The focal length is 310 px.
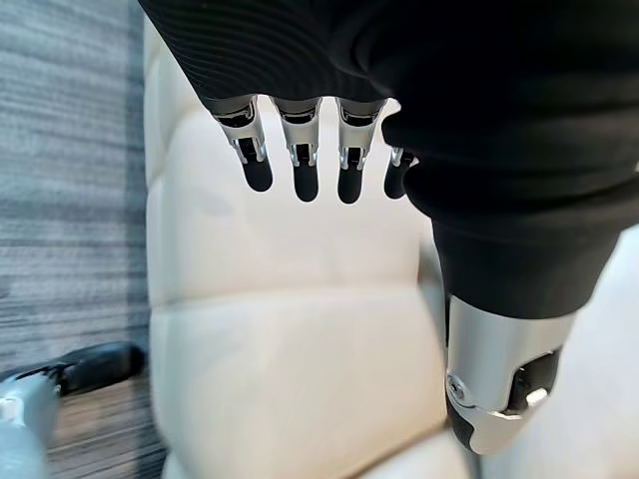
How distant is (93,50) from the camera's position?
572mm

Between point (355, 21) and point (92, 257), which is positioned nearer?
point (355, 21)

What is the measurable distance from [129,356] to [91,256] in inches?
7.08

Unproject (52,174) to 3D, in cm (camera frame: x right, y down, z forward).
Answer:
(-45.1, -13.4, 51.0)

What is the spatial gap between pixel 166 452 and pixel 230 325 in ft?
1.42

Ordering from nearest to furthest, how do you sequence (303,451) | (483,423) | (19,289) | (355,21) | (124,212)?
1. (355,21)
2. (483,423)
3. (303,451)
4. (19,289)
5. (124,212)

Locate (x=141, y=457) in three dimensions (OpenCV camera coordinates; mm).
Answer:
(-312, 342, 520)

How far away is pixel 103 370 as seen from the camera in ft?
1.60

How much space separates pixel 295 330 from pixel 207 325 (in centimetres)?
7.9

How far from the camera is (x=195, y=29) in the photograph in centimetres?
6.7

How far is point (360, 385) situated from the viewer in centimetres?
33.0

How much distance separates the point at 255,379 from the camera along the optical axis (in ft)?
0.90

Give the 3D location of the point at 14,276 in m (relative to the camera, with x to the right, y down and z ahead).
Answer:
(-0.469, 0.033, 0.462)

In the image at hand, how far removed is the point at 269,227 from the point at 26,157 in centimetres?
48.8

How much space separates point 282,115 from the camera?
0.14 metres

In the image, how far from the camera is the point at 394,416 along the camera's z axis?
1.164 ft

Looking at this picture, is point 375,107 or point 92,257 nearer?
point 375,107

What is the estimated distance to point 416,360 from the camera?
386 mm

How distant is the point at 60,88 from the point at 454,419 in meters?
0.75

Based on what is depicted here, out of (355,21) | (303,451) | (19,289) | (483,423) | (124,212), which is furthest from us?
(124,212)

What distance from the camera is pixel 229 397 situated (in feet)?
0.89

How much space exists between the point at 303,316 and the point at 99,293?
422 millimetres

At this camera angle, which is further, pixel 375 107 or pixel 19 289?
pixel 19 289
